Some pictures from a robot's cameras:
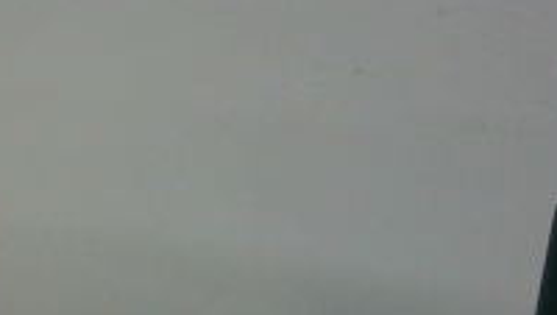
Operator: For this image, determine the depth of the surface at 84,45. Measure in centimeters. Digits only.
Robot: 26.2
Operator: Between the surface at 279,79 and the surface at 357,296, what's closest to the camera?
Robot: surface at 357,296
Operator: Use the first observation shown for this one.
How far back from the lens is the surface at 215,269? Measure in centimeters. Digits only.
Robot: 19.0
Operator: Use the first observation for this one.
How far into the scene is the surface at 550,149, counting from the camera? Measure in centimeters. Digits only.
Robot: 22.3
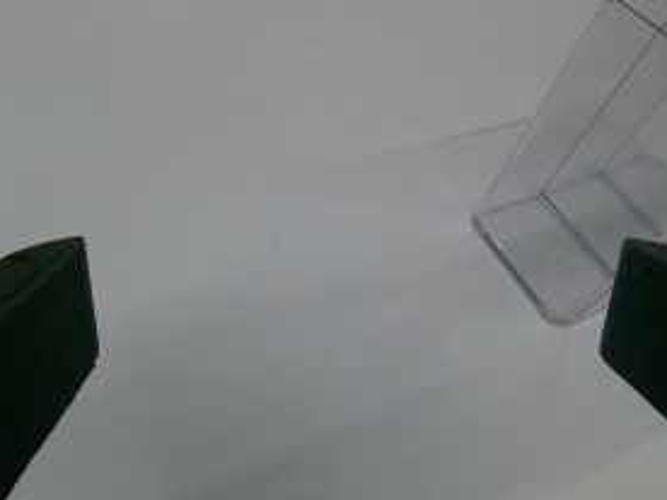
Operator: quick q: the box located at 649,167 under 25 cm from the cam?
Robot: yes
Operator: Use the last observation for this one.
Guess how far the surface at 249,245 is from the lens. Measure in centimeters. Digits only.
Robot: 19.9
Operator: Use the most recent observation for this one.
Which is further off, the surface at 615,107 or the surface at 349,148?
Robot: surface at 349,148
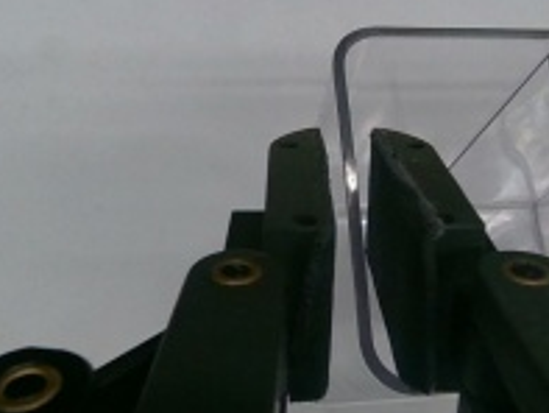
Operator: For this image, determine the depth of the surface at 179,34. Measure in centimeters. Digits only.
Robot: 21.9
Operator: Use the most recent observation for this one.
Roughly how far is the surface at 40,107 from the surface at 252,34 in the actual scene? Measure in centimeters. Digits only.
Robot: 7.8
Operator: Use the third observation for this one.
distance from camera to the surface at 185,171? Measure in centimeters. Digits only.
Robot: 20.3
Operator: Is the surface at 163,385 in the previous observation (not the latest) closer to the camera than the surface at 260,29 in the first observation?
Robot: yes
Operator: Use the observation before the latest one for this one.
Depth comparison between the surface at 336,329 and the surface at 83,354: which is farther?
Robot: surface at 336,329
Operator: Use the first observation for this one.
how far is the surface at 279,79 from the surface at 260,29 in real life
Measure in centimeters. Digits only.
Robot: 3.3
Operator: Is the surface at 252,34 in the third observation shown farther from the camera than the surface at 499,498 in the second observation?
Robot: yes
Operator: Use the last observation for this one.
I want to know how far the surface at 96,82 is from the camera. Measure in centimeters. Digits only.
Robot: 21.1
